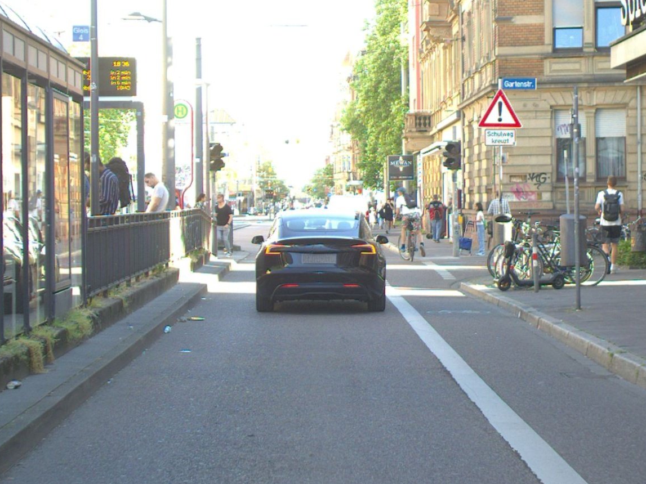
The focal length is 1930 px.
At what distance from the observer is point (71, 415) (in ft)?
43.5

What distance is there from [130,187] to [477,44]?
4688cm

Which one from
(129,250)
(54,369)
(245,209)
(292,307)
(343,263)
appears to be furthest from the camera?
(245,209)

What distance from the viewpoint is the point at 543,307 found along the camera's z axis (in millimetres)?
26846

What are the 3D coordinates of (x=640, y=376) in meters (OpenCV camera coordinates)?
(2.88, 1.21, 17.51)

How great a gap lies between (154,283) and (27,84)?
952 cm

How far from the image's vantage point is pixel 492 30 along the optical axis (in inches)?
2432

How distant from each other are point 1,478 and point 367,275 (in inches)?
637

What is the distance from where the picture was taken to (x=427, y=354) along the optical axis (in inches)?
804

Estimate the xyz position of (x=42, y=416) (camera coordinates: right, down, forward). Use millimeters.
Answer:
(-1836, 1132, 12638)

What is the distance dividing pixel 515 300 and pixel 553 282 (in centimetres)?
113

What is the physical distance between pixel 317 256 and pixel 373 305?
1.13 meters

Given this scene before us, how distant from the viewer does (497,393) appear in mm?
16152

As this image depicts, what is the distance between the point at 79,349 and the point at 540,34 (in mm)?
39263

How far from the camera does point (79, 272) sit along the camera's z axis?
59.2 ft

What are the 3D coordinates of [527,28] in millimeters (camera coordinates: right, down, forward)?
(5842, -6056, 55084)

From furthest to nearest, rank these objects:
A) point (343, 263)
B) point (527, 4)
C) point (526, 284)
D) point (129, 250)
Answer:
1. point (527, 4)
2. point (526, 284)
3. point (343, 263)
4. point (129, 250)

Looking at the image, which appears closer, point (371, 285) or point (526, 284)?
point (371, 285)

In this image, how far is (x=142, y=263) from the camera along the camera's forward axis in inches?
978

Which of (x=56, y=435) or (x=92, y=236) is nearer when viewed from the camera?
(x=56, y=435)

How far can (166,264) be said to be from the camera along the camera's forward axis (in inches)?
1122

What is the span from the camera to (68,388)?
569 inches

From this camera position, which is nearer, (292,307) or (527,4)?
(292,307)
